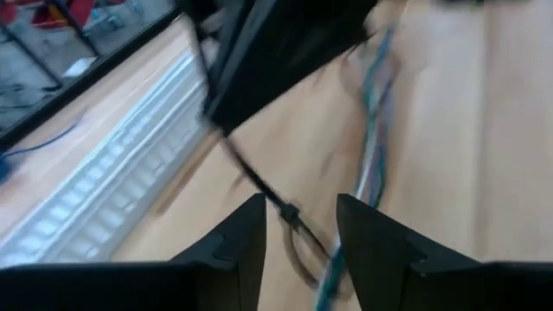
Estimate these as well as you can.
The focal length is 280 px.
the white slotted strip near (75, 229) fingertip range = 184 millimetres
